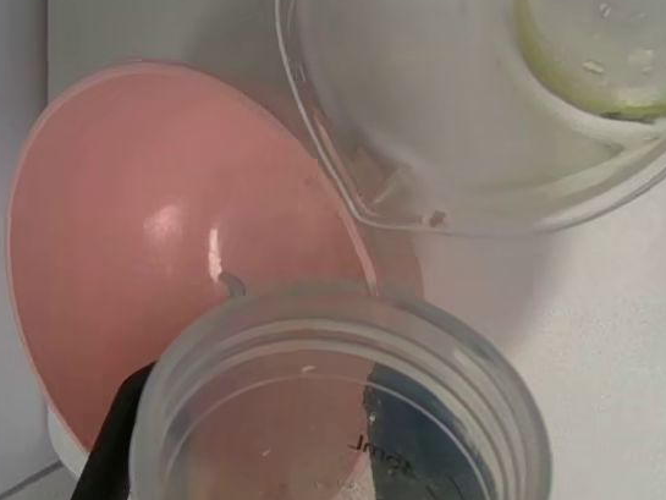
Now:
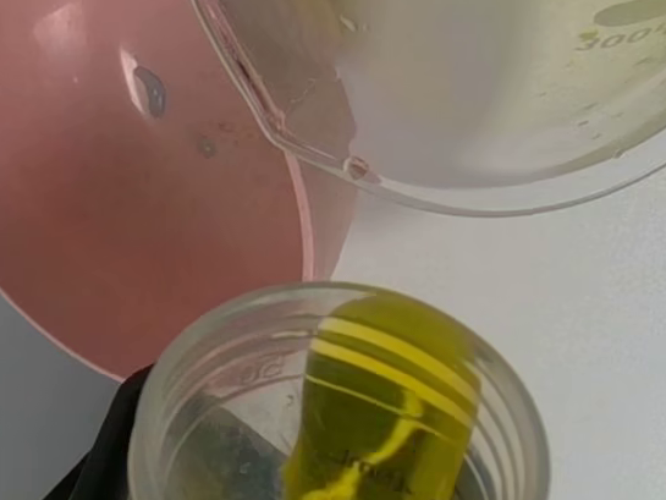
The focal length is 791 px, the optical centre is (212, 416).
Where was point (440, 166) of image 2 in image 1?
[494, 329]
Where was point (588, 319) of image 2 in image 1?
[654, 460]
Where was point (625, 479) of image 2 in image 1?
out of view
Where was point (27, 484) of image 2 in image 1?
out of view
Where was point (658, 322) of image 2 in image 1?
out of view
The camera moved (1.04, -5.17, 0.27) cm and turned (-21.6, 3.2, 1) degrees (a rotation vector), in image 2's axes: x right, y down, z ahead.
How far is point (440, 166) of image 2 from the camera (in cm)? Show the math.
Same point in image 1: (494, 329)
Lens distortion: small
Without the rotation = (494, 329) rotated by (21.6, -3.2, -1) degrees = (472, -3)
Disparity in y = -3 - 166 = -169 px
Pixels from centre = -3 - 416 = -419 px
Depth = (focal length × move down - pixels from centre × move ahead) / disparity = (791 × (-5.17) - (-419) × 0.27) / (-169) = (-4089.47 - (-113.13)) / (-169) = -3976.34 / (-169) = 23.5 cm
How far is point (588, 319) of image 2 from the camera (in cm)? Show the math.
Same point in image 1: (654, 460)
Lens distortion: small
Without the rotation = (654, 460) rotated by (21.6, -3.2, -1) degrees = (617, 148)
Disparity in y = 148 - 319 = -171 px
Pixels from centre = 148 - 416 = -268 px
Depth = (focal length × move down - pixels from centre × move ahead) / disparity = (791 × (-5.17) - (-268) × 0.27) / (-171) = (-4089.47 - (-72.36)) / (-171) = -4017.11 / (-171) = 23.5 cm
